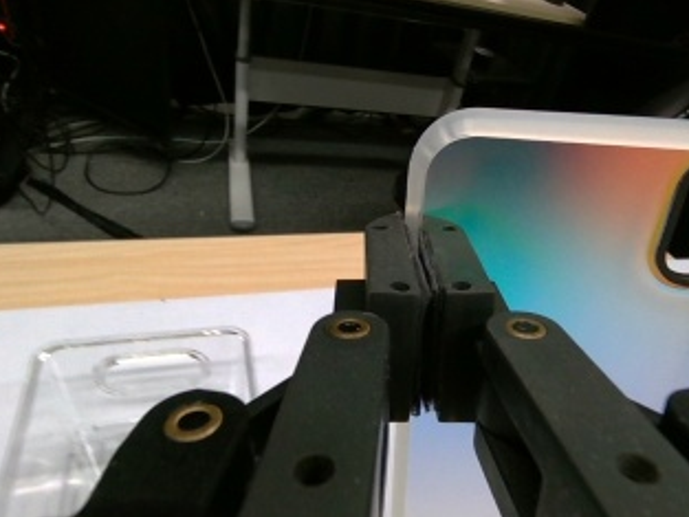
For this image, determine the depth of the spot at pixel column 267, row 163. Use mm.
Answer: 1755 mm
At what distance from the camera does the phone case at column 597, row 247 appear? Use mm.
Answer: 130 mm
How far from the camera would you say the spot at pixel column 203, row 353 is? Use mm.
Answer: 265 mm
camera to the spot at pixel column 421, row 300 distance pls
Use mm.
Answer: 84 mm
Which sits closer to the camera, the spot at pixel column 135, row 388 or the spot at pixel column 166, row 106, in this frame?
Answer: the spot at pixel column 135, row 388
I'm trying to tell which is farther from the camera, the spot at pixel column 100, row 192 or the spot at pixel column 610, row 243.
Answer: the spot at pixel column 100, row 192
